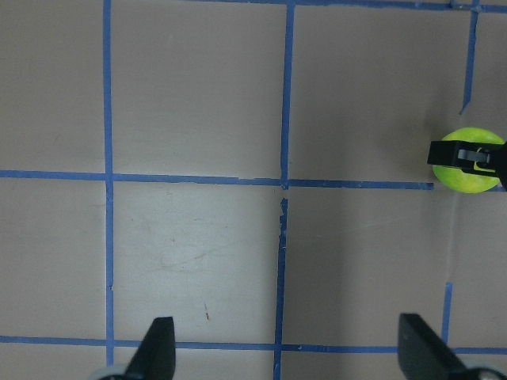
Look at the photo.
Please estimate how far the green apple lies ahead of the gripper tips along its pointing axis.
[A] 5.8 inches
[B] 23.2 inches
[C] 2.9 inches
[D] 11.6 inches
D
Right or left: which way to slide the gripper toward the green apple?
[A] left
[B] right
B
